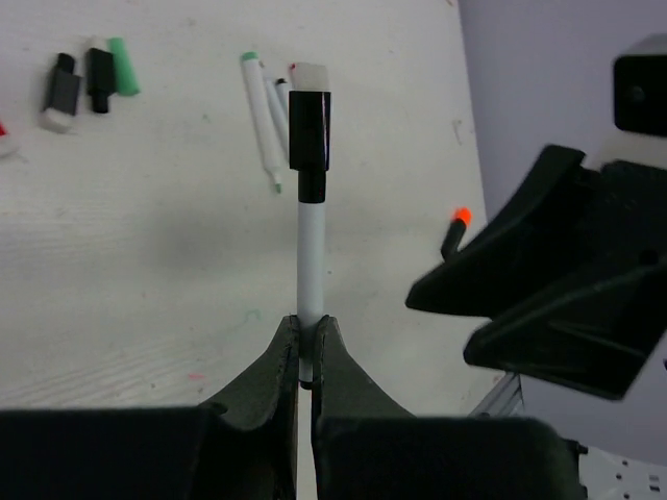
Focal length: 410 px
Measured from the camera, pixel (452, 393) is 22 inches away.
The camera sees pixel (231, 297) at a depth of 11 inches.
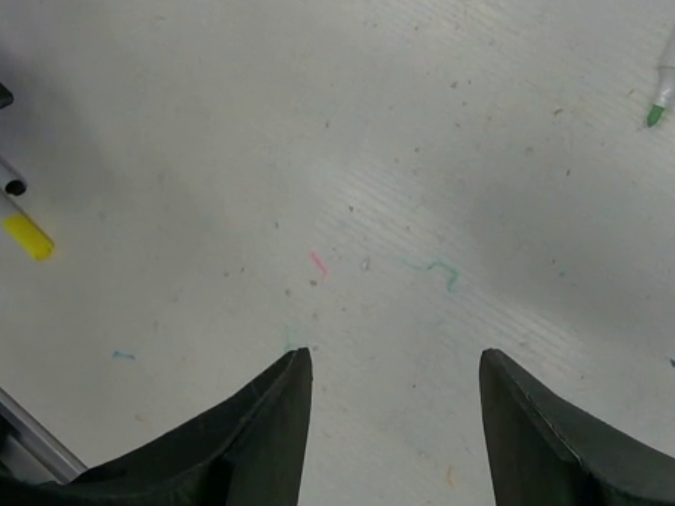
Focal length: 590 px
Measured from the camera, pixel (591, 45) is 8 inches away.
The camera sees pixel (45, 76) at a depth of 13 inches.
